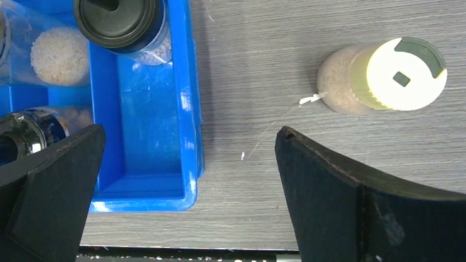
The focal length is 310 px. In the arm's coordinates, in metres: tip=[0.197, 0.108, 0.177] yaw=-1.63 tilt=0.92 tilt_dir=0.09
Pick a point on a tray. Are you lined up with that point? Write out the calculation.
Tray: at (143, 97)
Going straight down, the gripper lands at: (219, 119)
Gap right in the image ≈ -0.080 m
Gap up in the image ≈ 0.022 m
Image right, in the arm's axes = (cos(yaw), sin(yaw)) = (cos(-1.63), sin(-1.63)) = (-0.059, -0.998)
Image up, in the arm's axes = (-sin(yaw), cos(yaw)) = (0.998, -0.059)
Move = gap right · image right + gap up · image up = -0.080 · (-0.059, -0.998) + 0.022 · (0.998, -0.059) = (0.027, 0.079) m
Goal = tip + move = (0.197, 0.108) + (0.027, 0.079) = (0.224, 0.187) m
Length of the move = √(0.027² + 0.079²) = 0.083 m
Lined up (within 0.02 m)? 0.083 ≥ 0.02, so no
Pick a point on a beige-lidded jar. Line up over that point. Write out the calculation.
Beige-lidded jar: at (387, 76)
Going straight down, the gripper lands at: (219, 119)
Gap right in the image ≈ 0.116 m
Gap up in the image ≈ 0.032 m
Image right, in the arm's axes = (cos(yaw), sin(yaw)) = (cos(-1.63), sin(-1.63)) = (-0.059, -0.998)
Image up, in the arm's axes = (-sin(yaw), cos(yaw)) = (0.998, -0.059)
Move = gap right · image right + gap up · image up = 0.116 · (-0.059, -0.998) + 0.032 · (0.998, -0.059) = (0.025, -0.118) m
Goal = tip + move = (0.197, 0.108) + (0.025, -0.118) = (0.222, -0.010) m
Length of the move = √(0.025² + (-0.118)²) = 0.121 m
Lined up before the move (within 0.02 m)? 0.121 ≥ 0.02, so no
